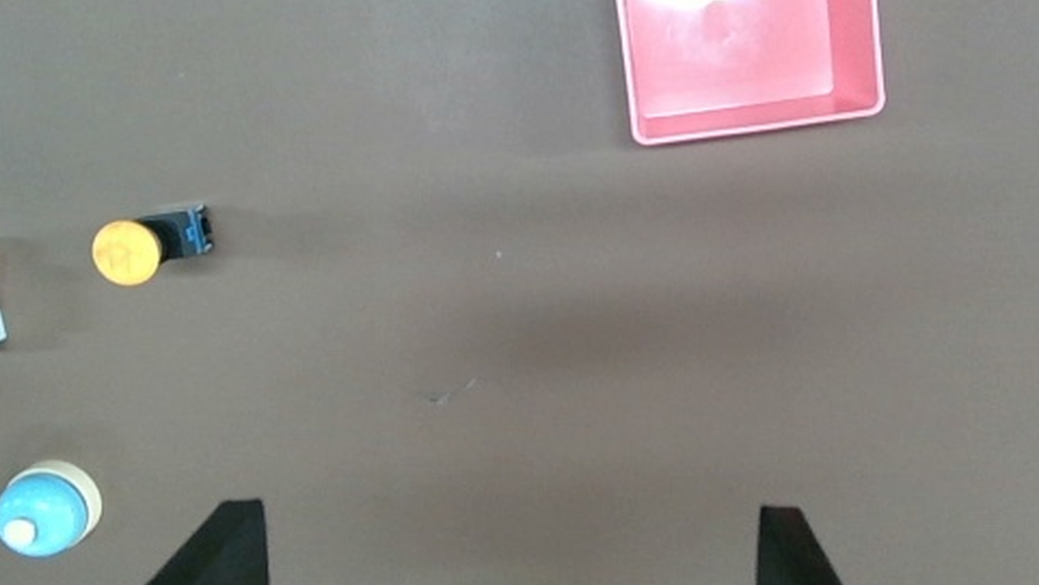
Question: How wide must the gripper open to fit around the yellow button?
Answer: about 39 millimeters

